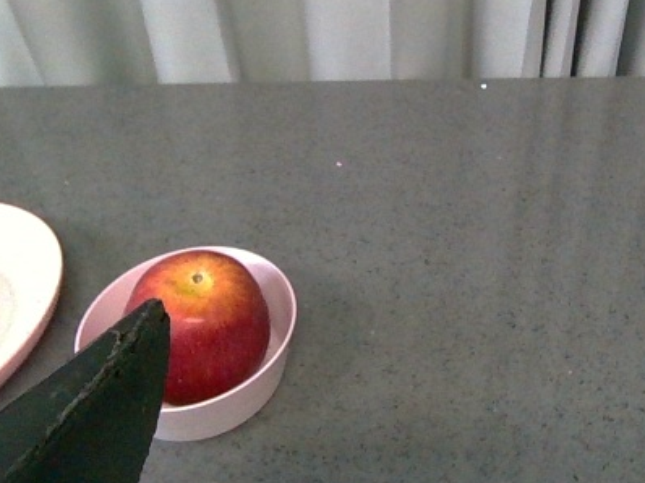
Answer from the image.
camera-to-bowl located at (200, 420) distance:
32.5 centimetres.
planar TCP move to the bowl:
10.1 centimetres left, 20.2 centimetres down.
left/right shift for the apple:
9.8 centimetres left.
